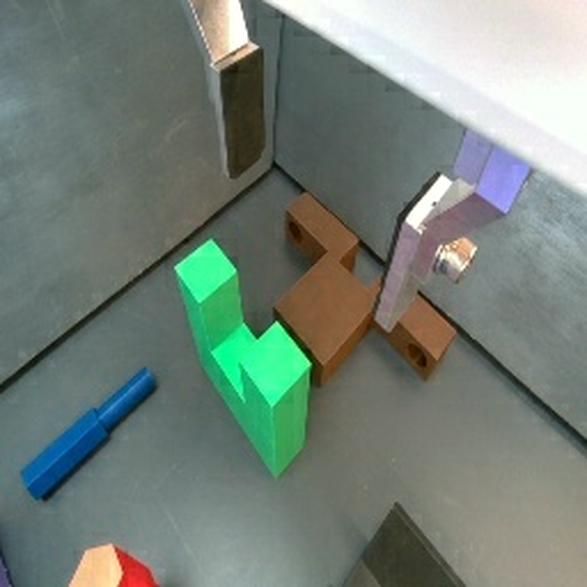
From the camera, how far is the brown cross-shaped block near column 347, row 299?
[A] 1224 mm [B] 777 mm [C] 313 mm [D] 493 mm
C
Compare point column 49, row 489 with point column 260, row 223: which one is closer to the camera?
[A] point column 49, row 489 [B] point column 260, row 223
A
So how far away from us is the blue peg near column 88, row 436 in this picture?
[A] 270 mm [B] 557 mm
A
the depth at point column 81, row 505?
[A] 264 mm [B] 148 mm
A
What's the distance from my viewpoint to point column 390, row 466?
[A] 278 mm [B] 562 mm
A
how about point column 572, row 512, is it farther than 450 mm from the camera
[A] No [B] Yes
A
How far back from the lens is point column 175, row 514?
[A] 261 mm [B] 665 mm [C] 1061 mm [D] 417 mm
A
